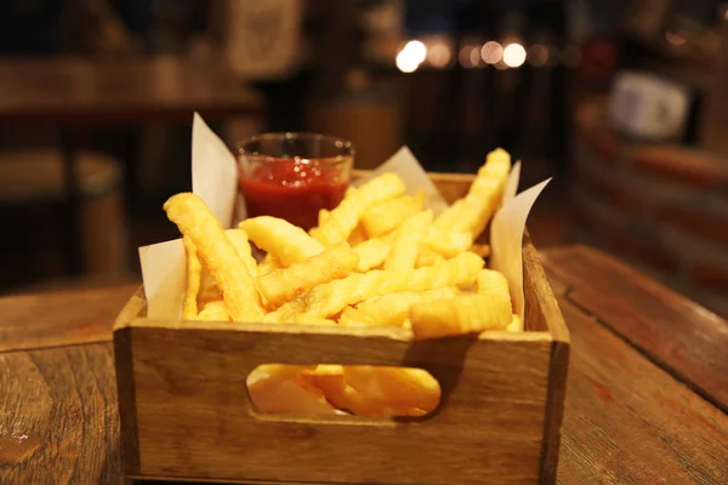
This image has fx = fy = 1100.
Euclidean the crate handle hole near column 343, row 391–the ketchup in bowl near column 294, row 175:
16.6cm
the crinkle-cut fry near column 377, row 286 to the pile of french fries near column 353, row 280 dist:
0.9cm
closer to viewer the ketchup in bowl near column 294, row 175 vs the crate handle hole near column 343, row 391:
the crate handle hole
